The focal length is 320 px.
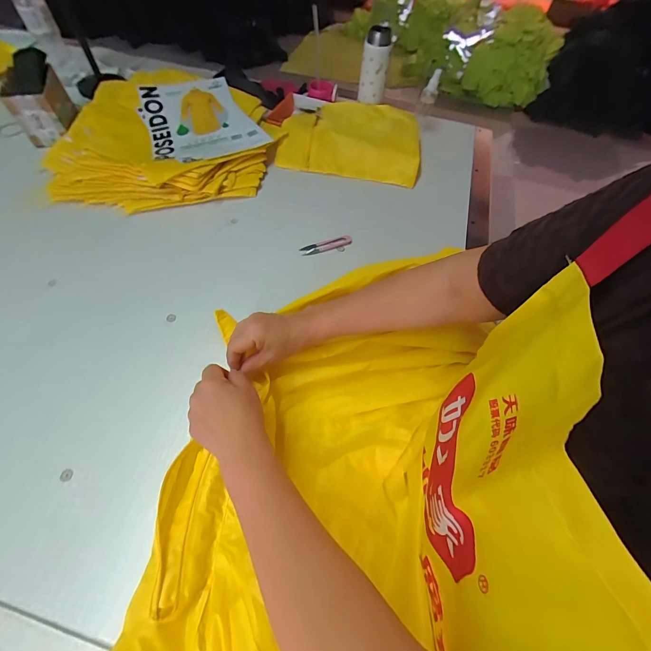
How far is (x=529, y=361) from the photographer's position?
0.726 feet

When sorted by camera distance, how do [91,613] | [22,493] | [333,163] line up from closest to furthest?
1. [91,613]
2. [22,493]
3. [333,163]

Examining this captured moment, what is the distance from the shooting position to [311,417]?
436mm

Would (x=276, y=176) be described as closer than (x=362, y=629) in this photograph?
No

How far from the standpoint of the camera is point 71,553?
0.354 meters

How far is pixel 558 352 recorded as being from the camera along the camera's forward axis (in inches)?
8.02

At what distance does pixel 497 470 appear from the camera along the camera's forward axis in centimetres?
18.4

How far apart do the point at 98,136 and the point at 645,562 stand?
98.5cm

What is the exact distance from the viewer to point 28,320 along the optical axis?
507 mm

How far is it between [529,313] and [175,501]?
0.407m

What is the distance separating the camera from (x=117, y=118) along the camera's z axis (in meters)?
0.725

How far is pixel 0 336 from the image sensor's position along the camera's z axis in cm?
48.6

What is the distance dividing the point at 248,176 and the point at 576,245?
639 mm

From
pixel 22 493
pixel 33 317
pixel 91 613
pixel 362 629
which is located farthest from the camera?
pixel 33 317

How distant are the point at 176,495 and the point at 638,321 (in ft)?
1.435

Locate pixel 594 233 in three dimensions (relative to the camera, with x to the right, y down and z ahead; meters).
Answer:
(0.187, -0.064, 0.222)

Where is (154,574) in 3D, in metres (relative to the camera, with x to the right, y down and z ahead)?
(-0.175, 0.255, 0.327)

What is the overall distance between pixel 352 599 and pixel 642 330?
0.799 ft

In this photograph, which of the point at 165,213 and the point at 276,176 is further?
the point at 276,176

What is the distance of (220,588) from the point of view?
330 mm

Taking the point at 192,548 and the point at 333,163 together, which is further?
the point at 333,163

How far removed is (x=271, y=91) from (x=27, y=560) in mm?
1001

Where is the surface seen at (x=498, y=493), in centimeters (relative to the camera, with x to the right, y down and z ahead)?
(9.6, 9.3, 17.7)
